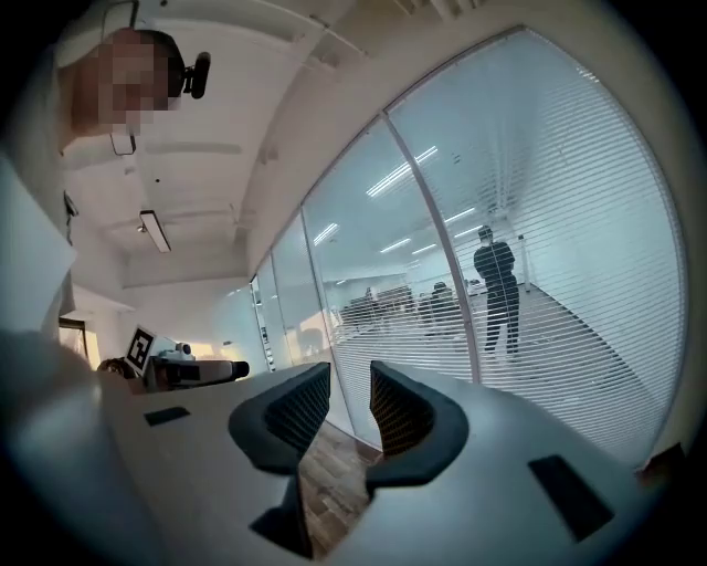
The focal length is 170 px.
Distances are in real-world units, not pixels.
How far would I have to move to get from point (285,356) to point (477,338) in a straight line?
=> About 2.63 m.
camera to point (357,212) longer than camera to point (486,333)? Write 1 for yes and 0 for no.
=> 1
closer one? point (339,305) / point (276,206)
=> Point (339,305).
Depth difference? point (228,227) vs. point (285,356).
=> About 0.61 m.
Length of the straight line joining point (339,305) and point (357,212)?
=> About 0.70 m.
